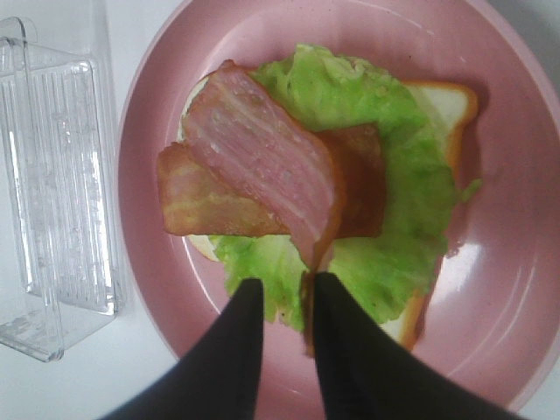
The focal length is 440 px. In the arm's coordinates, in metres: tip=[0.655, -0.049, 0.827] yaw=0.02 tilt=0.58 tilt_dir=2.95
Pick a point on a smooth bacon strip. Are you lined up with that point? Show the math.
Smooth bacon strip: pixel (241, 136)
Spot straight below the gripper: (357, 246)
Gap right in the picture: about -0.052 m
Gap up in the picture: about 0.039 m
Picture right, in the arm's axes = (cos(yaw), sin(yaw)) = (cos(0.02), sin(0.02)) = (1.000, 0.020)
Picture up, in the arm's axes = (-sin(yaw), cos(yaw)) = (-0.020, 1.000)
Move = gap right * picture right + gap up * picture up = -0.052 * (1.000, 0.020) + 0.039 * (-0.020, 1.000) = (-0.053, 0.038) m
Goal = tip + move = (0.655, -0.049) + (-0.053, 0.038) = (0.602, -0.011) m
Length of the move = sqrt((-0.053)^2 + 0.038^2) = 0.065 m
Lined up (within 0.02 m)? 0.065 >= 0.02, so no
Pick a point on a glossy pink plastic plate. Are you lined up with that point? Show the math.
Glossy pink plastic plate: pixel (491, 336)
Spot straight below the gripper: (357, 246)
Gap right in the picture: about 0.047 m
Gap up in the picture: about -0.031 m
Picture right, in the arm's axes = (cos(yaw), sin(yaw)) = (cos(0.02), sin(0.02)) = (1.000, 0.020)
Picture up, in the arm's axes = (-sin(yaw), cos(yaw)) = (-0.020, 1.000)
Move = gap right * picture right + gap up * picture up = 0.047 * (1.000, 0.020) + (-0.031) * (-0.020, 1.000) = (0.048, -0.030) m
Goal = tip + move = (0.655, -0.049) + (0.048, -0.030) = (0.703, -0.079) m
Length of the move = sqrt(0.048^2 + (-0.030)^2) = 0.057 m
Lined up (within 0.02 m)? 0.057 >= 0.02, so no
